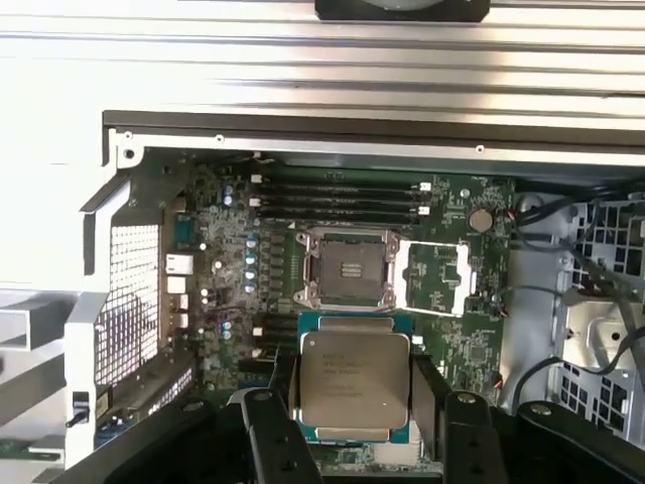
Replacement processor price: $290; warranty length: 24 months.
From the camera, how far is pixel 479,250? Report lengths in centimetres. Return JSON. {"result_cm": 36.4}
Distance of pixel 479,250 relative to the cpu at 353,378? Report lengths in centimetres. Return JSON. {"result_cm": 24.9}
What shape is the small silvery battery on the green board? Round, like a coin
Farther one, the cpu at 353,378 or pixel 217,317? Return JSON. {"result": "pixel 217,317"}
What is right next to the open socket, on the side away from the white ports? A flipped-open metal frame
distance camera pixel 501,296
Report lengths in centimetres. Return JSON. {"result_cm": 36.6}
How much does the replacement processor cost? The replacement processor costs $290.
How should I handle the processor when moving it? Hold it by its edges and avoid touching the contacts on its underside.
